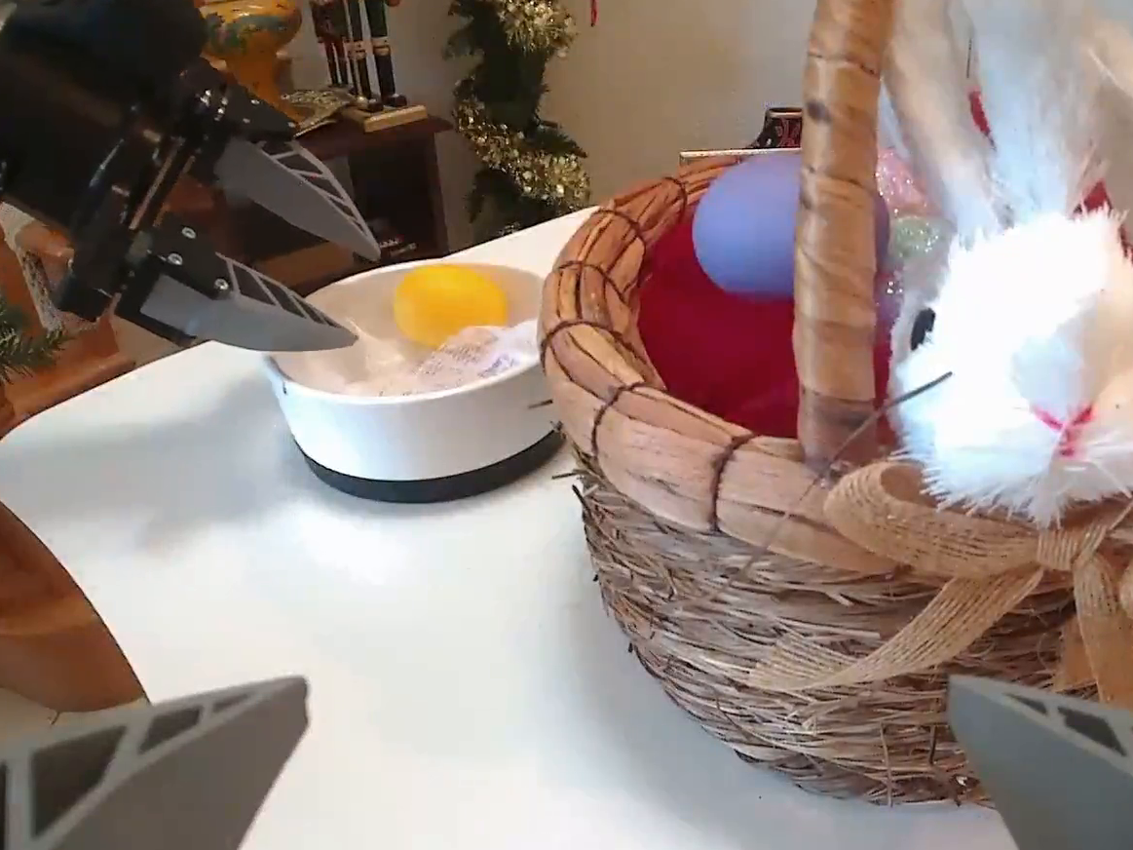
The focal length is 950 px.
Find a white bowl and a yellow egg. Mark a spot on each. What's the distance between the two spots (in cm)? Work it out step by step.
White bowl: at (416, 447), depth: about 36.5 cm
Yellow egg: at (442, 299), depth: about 43.8 cm
Offset in the image plane: about 6.8 cm
Depth offset = 43.8 - 36.5 = 7.3 cm
Total distance = sqrt(offset in the image plane^2 + depth offset^2) = sqrt(6.8^2 + 7.3^2) = 10.0 cm
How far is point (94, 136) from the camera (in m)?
0.321
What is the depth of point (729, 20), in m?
1.500
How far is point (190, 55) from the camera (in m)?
0.323
